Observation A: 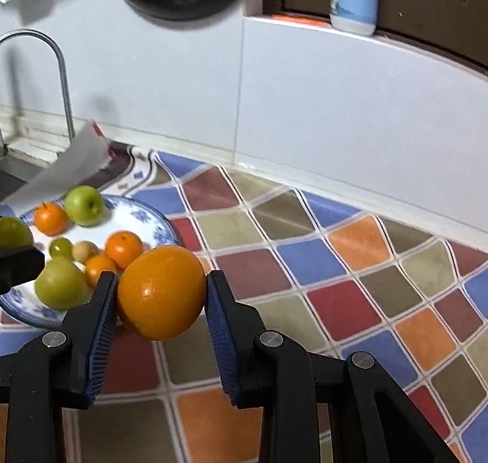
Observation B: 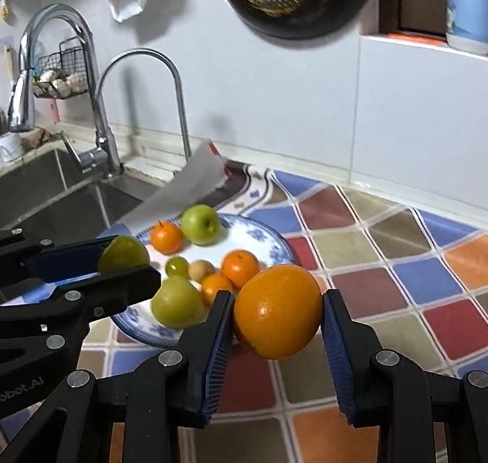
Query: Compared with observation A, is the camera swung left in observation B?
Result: Yes
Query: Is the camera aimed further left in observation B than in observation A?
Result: Yes
